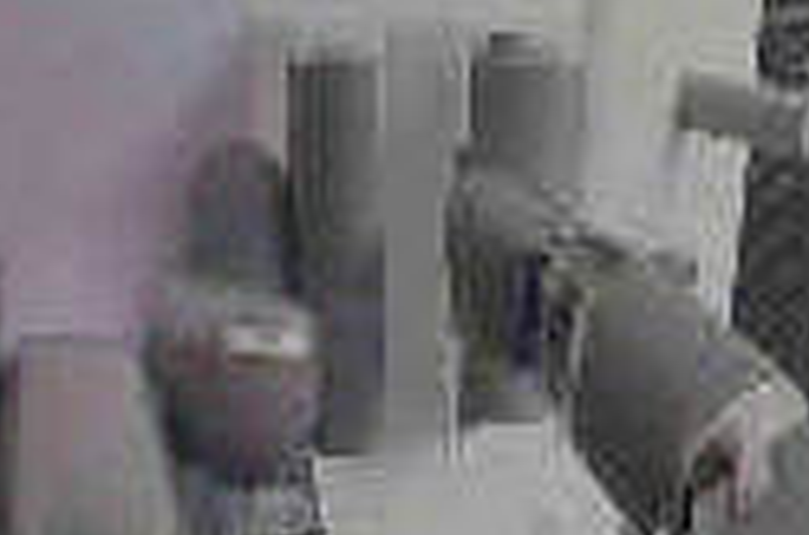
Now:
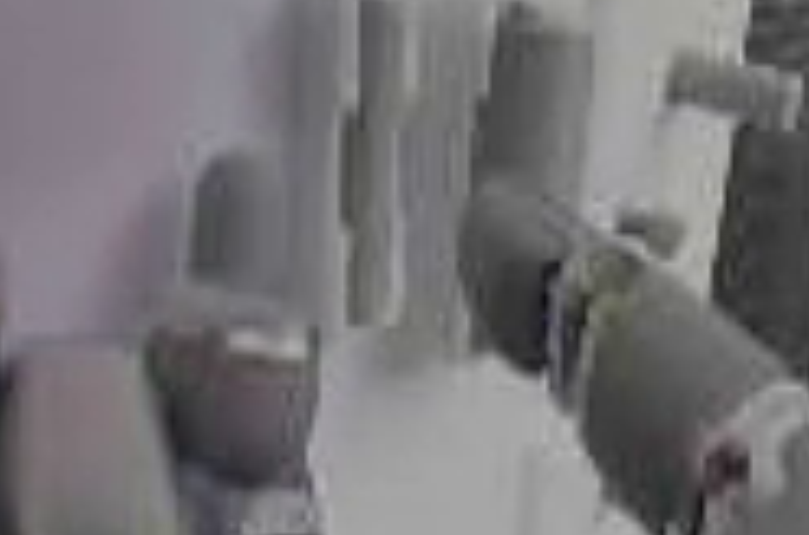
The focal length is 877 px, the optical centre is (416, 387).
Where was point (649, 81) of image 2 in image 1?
[656, 109]
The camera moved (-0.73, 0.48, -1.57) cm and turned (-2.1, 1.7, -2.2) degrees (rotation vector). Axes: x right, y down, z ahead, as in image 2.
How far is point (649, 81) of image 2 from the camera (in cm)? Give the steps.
Match in image 1: (656, 109)
Lens distortion: too large to triangulate
Depth: about 26.6 cm
